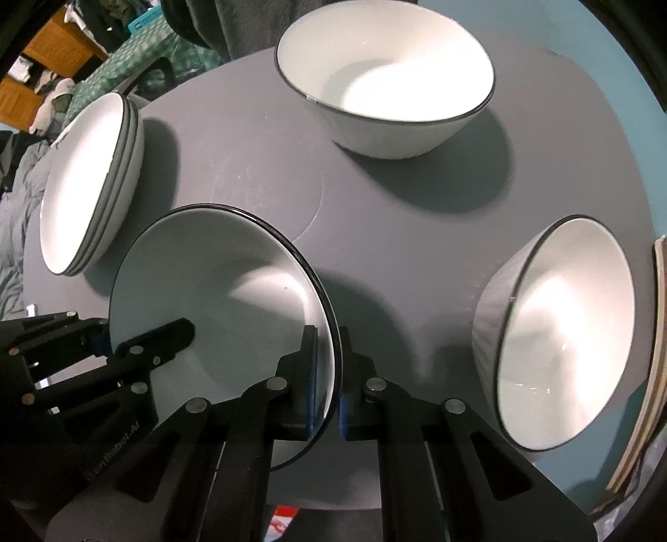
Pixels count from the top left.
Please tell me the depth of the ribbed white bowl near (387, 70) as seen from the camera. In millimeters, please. 133 millimeters.
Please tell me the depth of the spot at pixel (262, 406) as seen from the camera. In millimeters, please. 67 millimeters.
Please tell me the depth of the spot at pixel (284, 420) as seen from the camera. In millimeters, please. 66 millimeters.
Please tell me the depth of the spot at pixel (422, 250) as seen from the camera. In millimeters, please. 153 millimeters.
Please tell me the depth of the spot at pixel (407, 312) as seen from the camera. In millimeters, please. 153 millimeters.
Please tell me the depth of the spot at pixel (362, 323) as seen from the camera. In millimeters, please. 156 millimeters.
